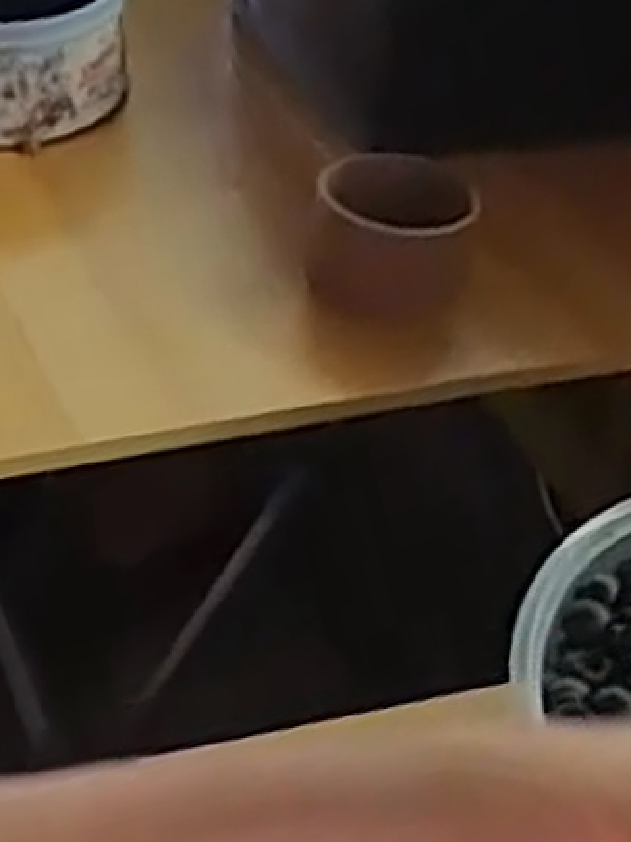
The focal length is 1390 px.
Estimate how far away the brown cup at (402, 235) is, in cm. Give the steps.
Opposite edges: (312, 216), (479, 216)
True span ≈ 8.6 cm
Apparent span = 479 − 312 = 167 px
Depth = focal length × true span ÷ apparent span = 1390 × 8.6 ÷ 167 = 71.6 cm
